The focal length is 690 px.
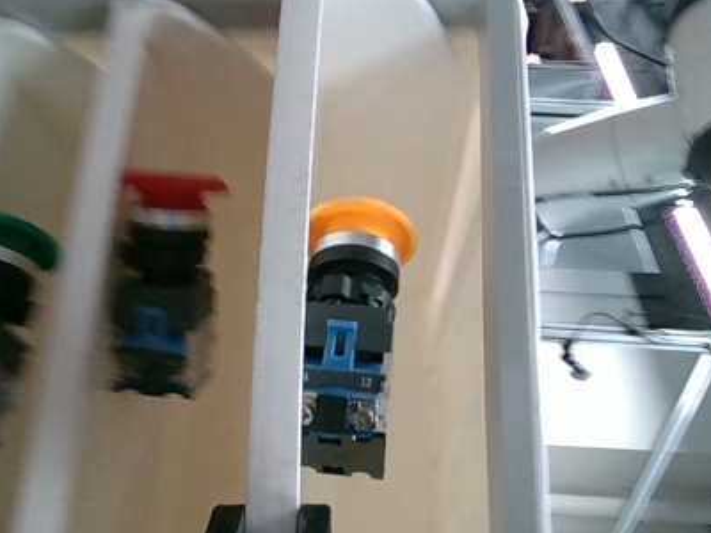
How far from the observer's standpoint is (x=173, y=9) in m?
0.24

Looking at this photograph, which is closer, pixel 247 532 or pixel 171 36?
pixel 247 532

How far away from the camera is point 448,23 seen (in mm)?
256

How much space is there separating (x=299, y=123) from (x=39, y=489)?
124 mm

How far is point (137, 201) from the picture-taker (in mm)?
235

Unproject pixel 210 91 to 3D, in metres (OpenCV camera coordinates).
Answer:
(-0.058, -0.069, 0.271)

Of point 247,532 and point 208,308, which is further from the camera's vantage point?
point 208,308

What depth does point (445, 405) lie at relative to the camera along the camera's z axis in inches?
10.27

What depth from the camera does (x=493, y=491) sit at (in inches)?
7.52

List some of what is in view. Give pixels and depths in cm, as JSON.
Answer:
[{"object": "button", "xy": [358, 318], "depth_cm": 19.5}]

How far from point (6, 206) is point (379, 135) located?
15.0 cm

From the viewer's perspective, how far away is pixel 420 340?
27.5cm

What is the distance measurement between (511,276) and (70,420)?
0.14 meters

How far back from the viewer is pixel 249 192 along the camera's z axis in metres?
0.27

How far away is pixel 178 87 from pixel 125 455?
0.14 m

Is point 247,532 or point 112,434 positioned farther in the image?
point 112,434

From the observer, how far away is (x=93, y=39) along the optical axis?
26.6 centimetres

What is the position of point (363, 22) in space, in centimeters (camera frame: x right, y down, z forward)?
(0.2, -8.1, 23.2)
